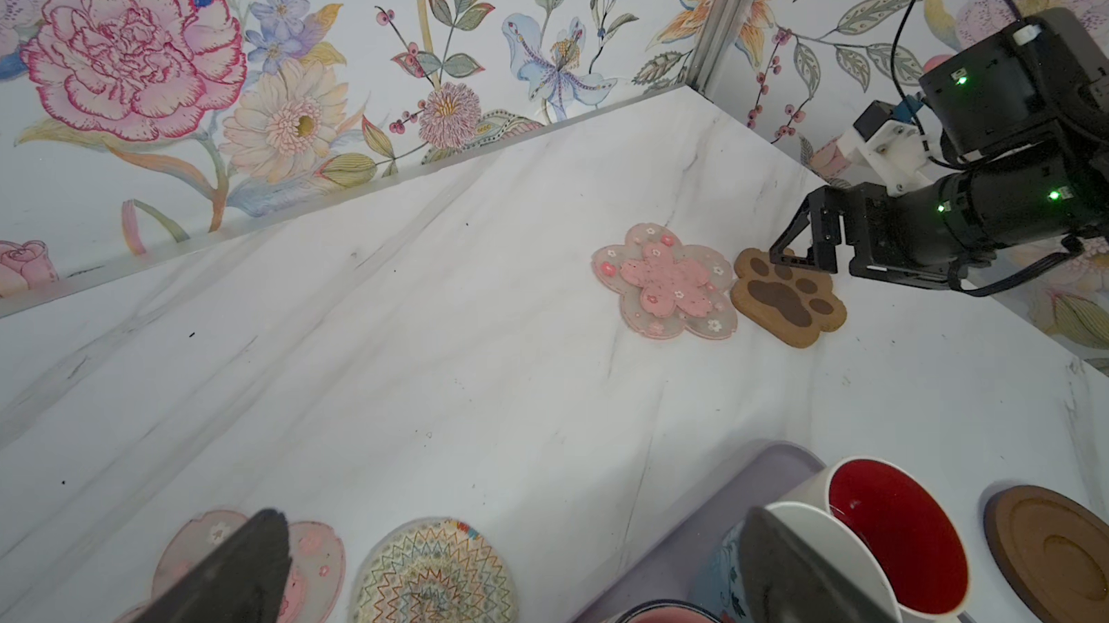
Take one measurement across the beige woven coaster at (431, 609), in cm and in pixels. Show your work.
Actual size: about 10.8 cm
Edge pixels: (350, 607), (516, 607)
Size in pixels = 516 - 350 = 166 px
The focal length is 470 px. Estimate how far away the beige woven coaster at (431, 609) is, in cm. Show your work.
Distance = focal length * actual size / size in pixels = 470 * 10.8 / 166 = 30.6 cm
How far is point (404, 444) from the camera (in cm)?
36.9
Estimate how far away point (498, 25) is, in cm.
56.7
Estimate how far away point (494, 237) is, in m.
0.52
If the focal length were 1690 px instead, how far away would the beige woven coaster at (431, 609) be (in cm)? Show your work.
Distance = focal length * actual size / size in pixels = 1690 * 10.8 / 166 = 110.0 cm
